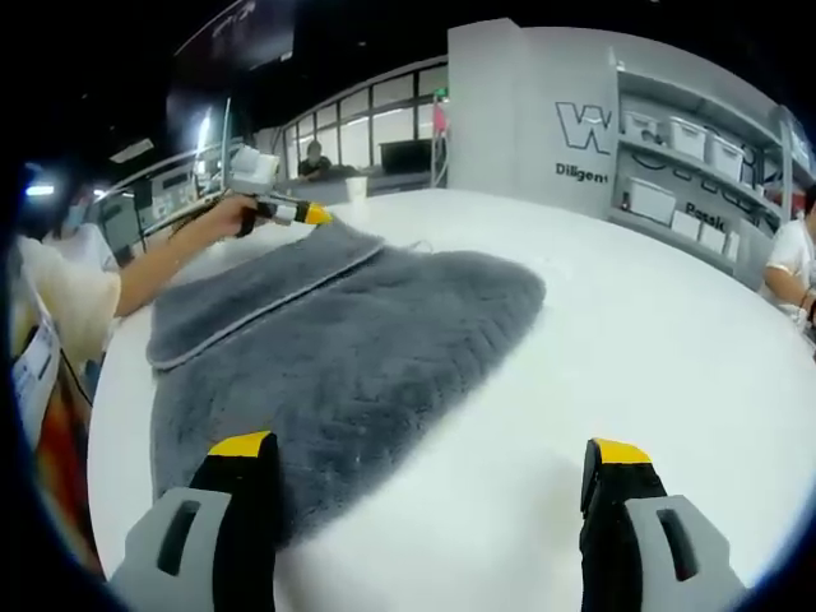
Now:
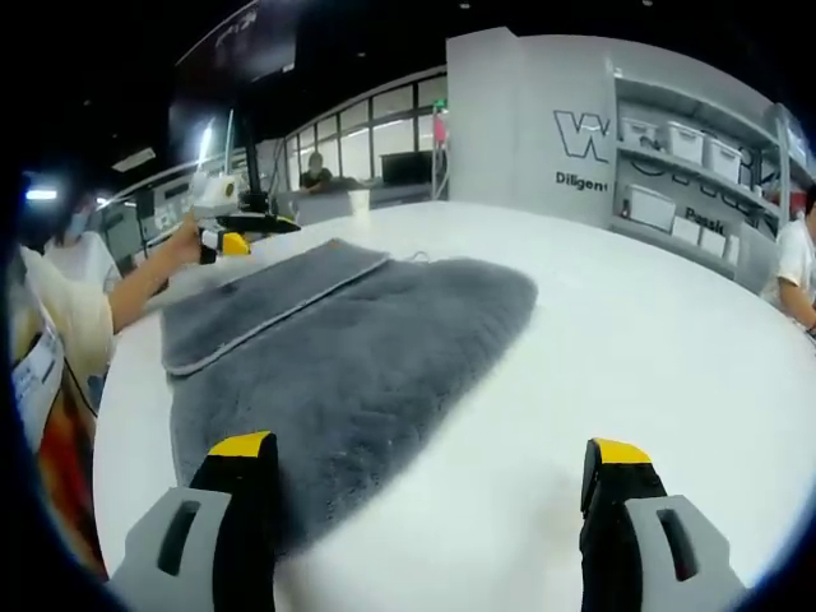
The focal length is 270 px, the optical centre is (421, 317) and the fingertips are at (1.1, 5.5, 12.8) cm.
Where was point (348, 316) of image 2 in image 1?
[337, 310]
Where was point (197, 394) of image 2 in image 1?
[177, 391]
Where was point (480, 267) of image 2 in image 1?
[482, 259]
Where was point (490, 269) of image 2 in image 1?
[492, 262]
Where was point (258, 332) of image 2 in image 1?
[243, 324]
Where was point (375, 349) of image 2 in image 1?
[363, 349]
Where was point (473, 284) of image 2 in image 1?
[475, 278]
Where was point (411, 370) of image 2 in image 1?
[401, 372]
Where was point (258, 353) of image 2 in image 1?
[239, 349]
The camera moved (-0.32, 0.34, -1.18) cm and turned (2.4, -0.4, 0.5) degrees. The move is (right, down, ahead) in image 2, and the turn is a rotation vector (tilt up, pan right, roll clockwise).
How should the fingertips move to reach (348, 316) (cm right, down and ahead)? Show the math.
Same point in image 1: (337, 310)
Lens distortion: small
With the camera's turn undone = (337, 310) rotated by (-2.4, 0.4, -0.5) degrees = (339, 322)
Disparity in x = 339 - 348 = -9 px, too small to triangulate
Estimated depth: about 25.0 cm
Right of the camera = (x - centre x) * depth / focal length = (348 - 421) * 25.0 / 270 = -6.8 cm
Down from the camera = (y - centre y) * depth / focal length = (316 - 317) * 25.0 / 270 = -0.1 cm
Offset = (right, down, depth) - fingertips = (-6.8, -0.1, 25.0) - (1.1, 5.5, 12.8) = (-7.9, -5.6, 12.2) cm
Between the fingers? no
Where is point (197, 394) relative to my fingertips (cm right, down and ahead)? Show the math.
Same point in image 1: (177, 391)
Lens distortion: too large to triangulate
Estimated depth: about 15.4 cm
Right of the camera: about -18.1 cm
Down from the camera: about 6.2 cm
Offset = (right, down, depth) - fingertips = (-18.1, 6.2, 15.4) - (1.1, 5.5, 12.8) = (-19.2, 0.7, 2.6) cm
Between the fingers? no
